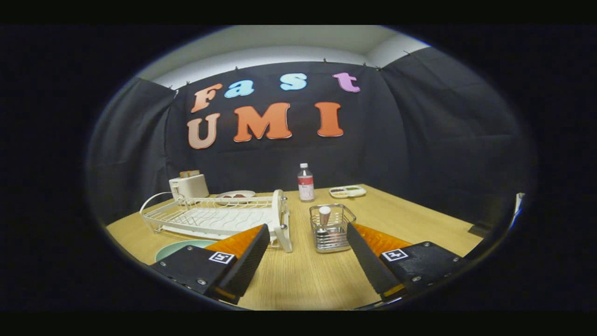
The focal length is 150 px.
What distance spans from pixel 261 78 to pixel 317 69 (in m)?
0.383

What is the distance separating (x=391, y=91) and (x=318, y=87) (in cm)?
56.0

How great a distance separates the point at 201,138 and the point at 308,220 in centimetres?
89.7

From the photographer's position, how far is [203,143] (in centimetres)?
82.9

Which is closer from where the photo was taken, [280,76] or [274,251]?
[274,251]

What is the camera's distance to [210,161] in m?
0.841

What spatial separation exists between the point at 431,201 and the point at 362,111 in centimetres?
81.2

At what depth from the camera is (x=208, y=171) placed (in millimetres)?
849

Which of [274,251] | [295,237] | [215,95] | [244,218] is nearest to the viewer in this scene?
[274,251]

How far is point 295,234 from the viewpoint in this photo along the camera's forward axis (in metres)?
0.345

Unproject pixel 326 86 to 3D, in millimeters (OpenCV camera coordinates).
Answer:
(156, -641, 815)

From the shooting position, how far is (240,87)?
2.605 feet

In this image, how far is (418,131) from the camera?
74.1 centimetres

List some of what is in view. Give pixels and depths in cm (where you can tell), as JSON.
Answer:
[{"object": "upright white-handled spoon", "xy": [324, 215]}, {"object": "pale green round plate", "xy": [168, 251]}, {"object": "white wire dish rack", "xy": [214, 217]}, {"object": "pale wooden table", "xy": [303, 280], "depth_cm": 18.4}]

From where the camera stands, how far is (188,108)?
0.791m

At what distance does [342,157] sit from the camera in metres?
0.874

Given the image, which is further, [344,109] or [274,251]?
[344,109]

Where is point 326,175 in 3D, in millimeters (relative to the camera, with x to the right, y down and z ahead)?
(139, 7, 879)
